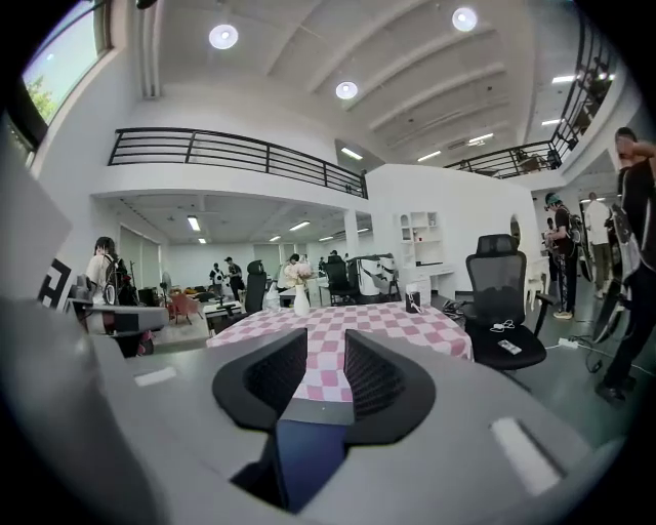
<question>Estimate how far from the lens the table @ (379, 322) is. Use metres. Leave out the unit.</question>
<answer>0.73</answer>
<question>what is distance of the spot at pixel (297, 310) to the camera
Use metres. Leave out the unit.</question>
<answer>0.96</answer>
